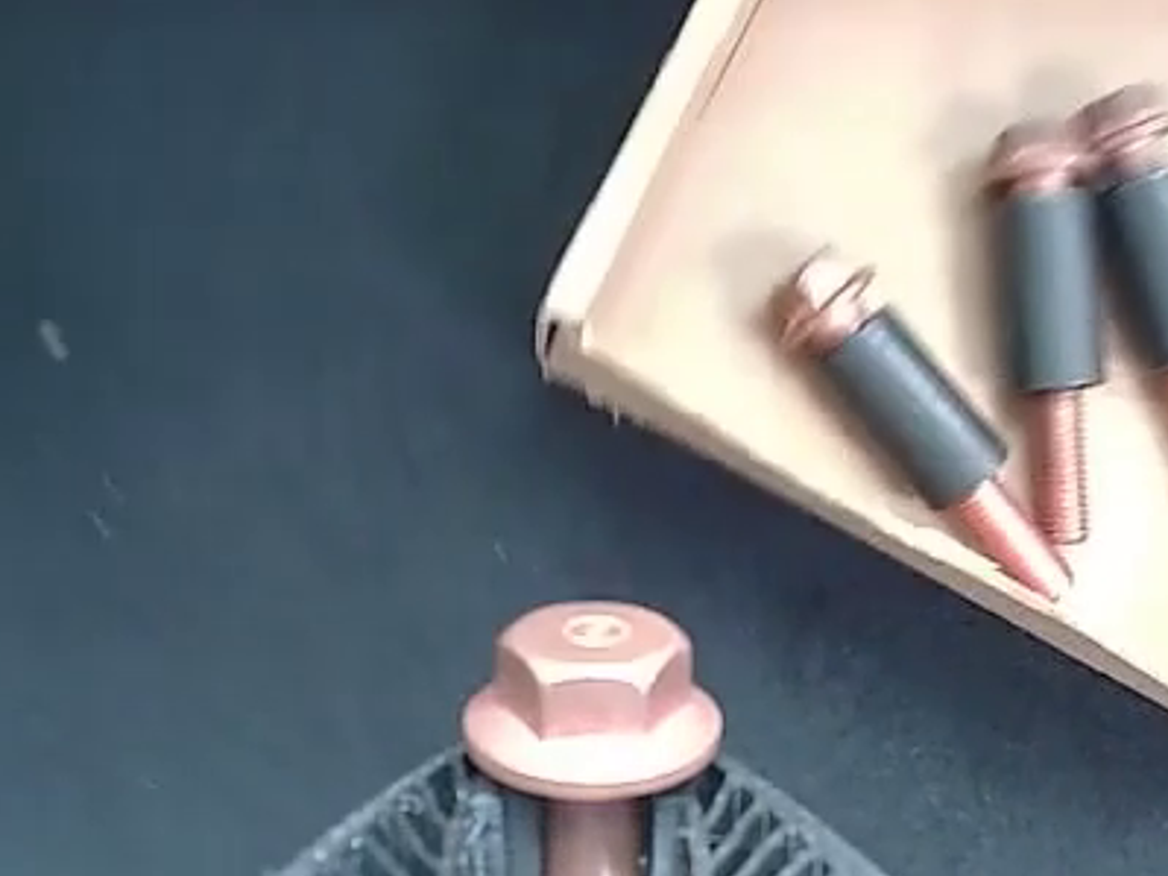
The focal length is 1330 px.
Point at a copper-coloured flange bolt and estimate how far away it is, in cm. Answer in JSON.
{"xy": [832, 314], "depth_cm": 21.8}
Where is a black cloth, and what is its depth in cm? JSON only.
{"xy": [188, 467], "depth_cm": 22.3}
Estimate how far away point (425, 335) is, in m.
0.228
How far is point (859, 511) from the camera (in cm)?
20.8
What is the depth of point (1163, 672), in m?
0.212
